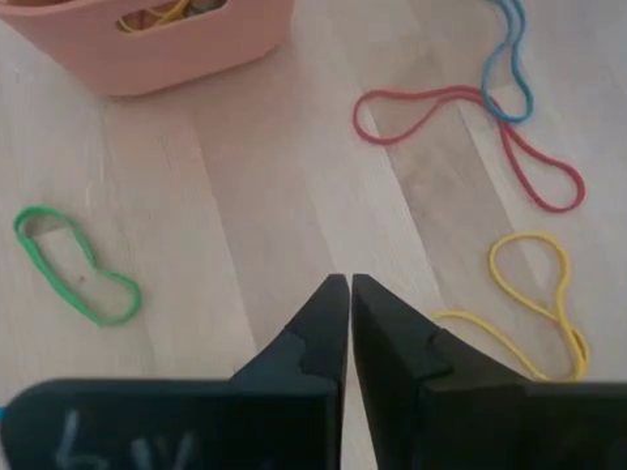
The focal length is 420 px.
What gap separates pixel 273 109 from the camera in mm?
231

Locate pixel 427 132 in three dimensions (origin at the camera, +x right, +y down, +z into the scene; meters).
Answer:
(0.062, -0.056, 0.232)

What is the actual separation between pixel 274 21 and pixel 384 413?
7.44 inches

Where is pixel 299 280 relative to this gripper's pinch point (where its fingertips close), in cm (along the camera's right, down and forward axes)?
(-1.5, 0.4, 9.8)

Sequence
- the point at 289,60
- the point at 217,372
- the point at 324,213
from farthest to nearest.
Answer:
the point at 289,60
the point at 324,213
the point at 217,372

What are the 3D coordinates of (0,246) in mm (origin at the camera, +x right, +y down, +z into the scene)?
(-154, 5, 204)

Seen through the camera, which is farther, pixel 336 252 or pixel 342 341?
pixel 336 252

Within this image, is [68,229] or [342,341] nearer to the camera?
[342,341]

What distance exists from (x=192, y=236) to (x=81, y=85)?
0.354 feet

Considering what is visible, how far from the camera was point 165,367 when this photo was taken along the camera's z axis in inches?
7.64

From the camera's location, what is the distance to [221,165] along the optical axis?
221 millimetres

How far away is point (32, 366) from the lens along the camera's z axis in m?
0.191

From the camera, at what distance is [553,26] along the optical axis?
0.253m

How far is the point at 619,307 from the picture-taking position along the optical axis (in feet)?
0.696

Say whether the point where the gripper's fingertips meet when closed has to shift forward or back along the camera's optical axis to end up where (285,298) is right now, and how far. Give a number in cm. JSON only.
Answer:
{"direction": "forward", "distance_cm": 9.6}

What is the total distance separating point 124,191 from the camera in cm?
21.5

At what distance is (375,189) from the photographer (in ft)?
0.728

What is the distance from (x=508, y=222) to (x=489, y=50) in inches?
4.10

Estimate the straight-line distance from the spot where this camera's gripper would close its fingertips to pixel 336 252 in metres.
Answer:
0.103

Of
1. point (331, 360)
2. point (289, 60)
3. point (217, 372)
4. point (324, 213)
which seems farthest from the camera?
point (289, 60)

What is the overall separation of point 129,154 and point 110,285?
0.225 feet

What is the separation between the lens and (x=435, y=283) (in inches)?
8.30

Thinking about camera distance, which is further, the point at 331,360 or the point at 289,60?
the point at 289,60

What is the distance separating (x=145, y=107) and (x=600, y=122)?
250mm

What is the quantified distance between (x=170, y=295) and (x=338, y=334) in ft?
0.481

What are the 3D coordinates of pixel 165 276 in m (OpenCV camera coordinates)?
(-0.072, 0.020, 0.205)

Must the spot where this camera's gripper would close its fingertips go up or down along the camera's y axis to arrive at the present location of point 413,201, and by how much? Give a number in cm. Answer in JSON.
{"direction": "up", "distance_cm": 3.5}
